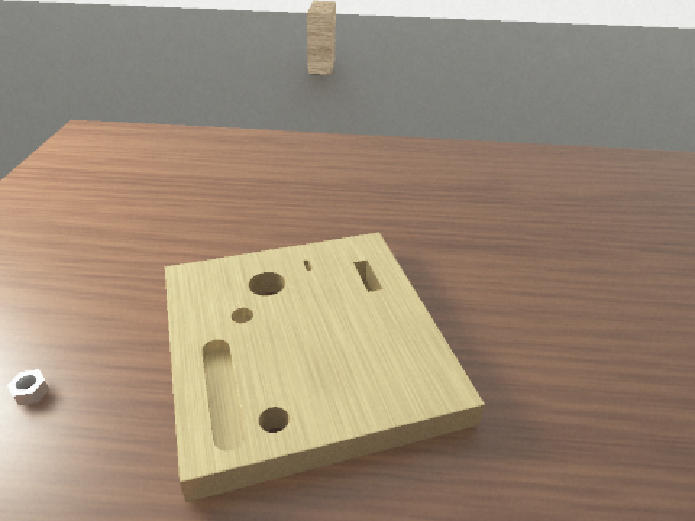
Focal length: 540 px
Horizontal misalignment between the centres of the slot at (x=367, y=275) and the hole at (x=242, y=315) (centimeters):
10.1
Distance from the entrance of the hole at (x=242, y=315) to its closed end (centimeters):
0.8
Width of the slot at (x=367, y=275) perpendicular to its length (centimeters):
1.2
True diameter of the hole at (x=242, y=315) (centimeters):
1.6
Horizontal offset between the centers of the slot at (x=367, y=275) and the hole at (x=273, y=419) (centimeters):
14.5
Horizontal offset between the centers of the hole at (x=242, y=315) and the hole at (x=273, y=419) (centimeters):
9.2
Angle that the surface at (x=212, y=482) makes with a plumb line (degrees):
0
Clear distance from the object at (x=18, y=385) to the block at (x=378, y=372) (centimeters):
7.9
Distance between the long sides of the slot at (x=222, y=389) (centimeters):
1.8
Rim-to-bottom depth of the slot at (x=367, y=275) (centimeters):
1.9
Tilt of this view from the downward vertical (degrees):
52
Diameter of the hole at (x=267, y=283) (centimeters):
2.8
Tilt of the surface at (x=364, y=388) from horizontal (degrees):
0
